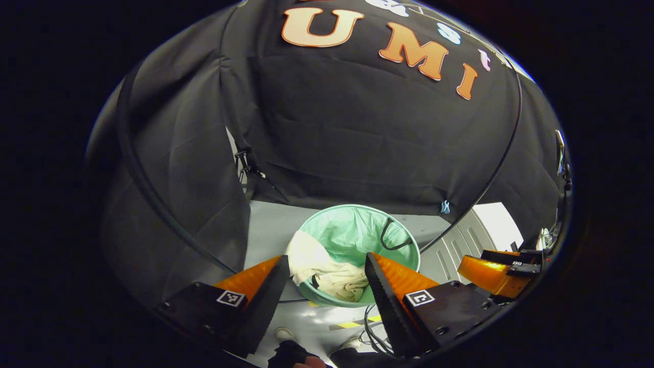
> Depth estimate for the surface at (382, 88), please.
55.9 centimeters
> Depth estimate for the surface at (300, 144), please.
78.6 centimeters
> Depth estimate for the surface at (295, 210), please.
111.8 centimeters
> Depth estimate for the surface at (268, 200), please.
111.0 centimeters
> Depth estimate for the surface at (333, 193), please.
106.9 centimeters
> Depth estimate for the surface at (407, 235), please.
52.2 centimeters
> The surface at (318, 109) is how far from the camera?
63.8 centimeters
